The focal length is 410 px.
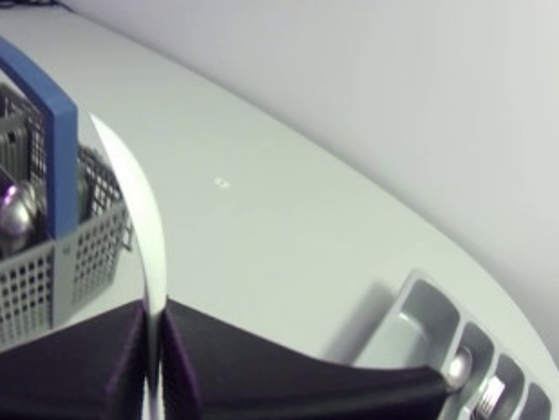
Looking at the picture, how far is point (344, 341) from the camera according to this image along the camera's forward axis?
0.430 metres

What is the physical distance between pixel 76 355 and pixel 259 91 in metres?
0.774

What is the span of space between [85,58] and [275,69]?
372mm

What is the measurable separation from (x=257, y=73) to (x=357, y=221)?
35.4 cm

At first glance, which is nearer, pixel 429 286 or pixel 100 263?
pixel 100 263

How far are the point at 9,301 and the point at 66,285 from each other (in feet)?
0.163

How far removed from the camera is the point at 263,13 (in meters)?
0.709

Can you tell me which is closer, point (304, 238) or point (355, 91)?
point (304, 238)

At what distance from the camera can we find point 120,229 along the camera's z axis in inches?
12.20

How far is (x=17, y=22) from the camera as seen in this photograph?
749 mm

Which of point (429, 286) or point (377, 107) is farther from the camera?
point (377, 107)

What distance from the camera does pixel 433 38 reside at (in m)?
0.600

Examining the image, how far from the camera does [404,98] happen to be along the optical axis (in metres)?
0.666

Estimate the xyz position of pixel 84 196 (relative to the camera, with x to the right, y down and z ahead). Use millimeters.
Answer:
(-159, -11, 310)

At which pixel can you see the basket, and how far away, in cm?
(4, 274), 20.8 cm

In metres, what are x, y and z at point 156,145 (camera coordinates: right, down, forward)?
(-0.173, -0.092, 0.562)

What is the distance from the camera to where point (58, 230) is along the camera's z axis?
0.749 ft

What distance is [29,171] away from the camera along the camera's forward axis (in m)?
0.349
